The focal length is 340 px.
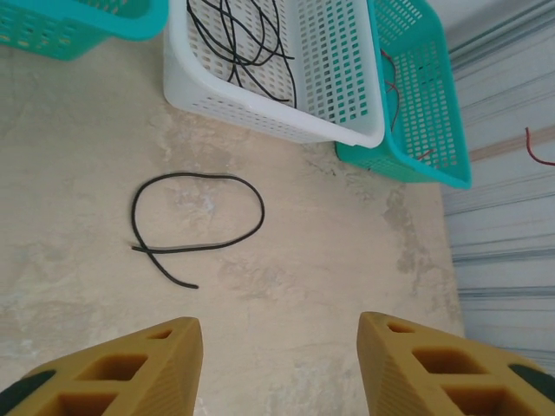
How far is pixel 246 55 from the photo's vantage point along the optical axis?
413 mm

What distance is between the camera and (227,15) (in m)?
0.391

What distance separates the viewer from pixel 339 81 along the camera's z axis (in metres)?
0.433

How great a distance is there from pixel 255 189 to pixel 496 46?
2.310ft

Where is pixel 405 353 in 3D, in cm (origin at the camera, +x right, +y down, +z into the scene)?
(2.7, 3.0, 6.8)

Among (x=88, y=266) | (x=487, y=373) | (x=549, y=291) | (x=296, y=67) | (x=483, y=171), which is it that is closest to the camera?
(x=487, y=373)

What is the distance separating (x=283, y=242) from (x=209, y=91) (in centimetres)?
20.6

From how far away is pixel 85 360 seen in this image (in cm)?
6.8

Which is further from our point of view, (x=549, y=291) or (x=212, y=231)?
(x=549, y=291)

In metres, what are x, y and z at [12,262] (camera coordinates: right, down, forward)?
(-0.180, 0.039, 0.230)

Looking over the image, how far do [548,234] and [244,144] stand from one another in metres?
0.624

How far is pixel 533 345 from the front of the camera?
2.087 ft

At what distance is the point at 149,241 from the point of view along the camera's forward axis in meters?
0.295

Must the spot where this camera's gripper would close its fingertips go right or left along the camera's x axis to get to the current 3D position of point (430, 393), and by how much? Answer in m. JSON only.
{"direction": "right", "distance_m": 0.025}

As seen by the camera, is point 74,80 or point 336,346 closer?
point 74,80

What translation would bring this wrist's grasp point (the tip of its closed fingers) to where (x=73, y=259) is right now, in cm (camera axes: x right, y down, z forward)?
(-15.3, 0.6, 16.0)

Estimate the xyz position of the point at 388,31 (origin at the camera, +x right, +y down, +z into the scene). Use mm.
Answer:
(220, -333, 641)

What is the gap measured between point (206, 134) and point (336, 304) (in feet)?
0.871

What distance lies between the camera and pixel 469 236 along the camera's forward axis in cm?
74.0

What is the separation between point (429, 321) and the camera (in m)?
0.581

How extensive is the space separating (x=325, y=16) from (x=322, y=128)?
23.5 cm

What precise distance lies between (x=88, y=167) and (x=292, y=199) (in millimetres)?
231

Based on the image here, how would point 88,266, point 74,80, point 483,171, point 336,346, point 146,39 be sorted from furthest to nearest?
point 483,171, point 336,346, point 74,80, point 88,266, point 146,39

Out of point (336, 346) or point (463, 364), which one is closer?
point (463, 364)

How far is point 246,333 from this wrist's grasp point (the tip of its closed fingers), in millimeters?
265

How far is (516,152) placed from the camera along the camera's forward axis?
691 mm

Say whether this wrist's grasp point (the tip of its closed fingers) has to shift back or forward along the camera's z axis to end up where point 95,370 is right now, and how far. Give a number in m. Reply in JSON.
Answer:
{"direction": "back", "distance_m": 0.025}
